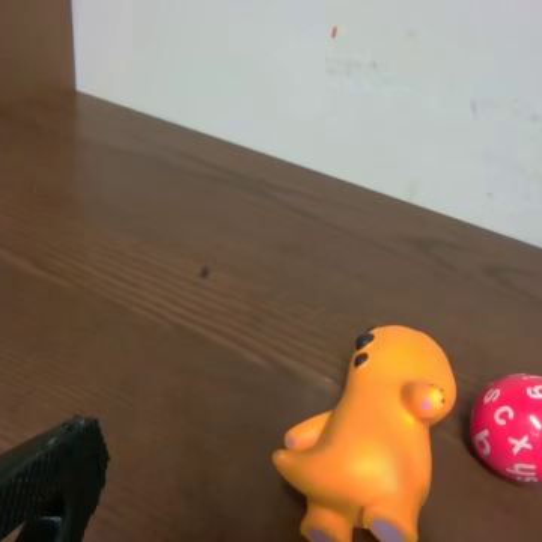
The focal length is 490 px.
[request] If a robot misplaced the orange toy @ (357,458) onto the ball @ (524,423)'s location, which direction in the image fixes it, left or right?
[reply] Left
[request] Imagine looking back at the camera from the far side of the scene. Would the orange toy @ (357,458) be on your left or right compared to the ball @ (524,423)?
[reply] Right
